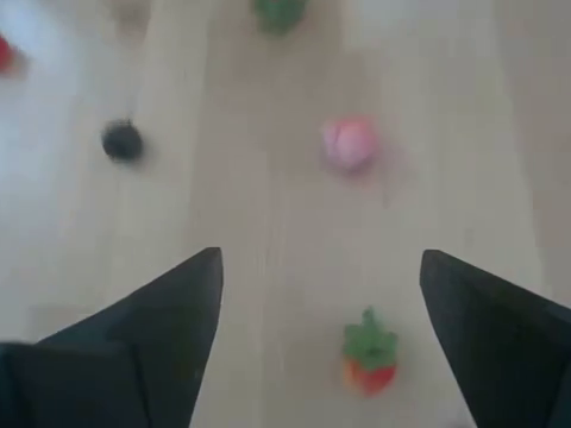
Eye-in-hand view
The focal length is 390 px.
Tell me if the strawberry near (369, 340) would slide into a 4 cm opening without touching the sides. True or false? true
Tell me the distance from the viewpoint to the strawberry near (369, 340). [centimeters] 18.2 cm or so.
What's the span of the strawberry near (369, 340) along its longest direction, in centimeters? I make the strawberry near (369, 340) about 4.1 cm.
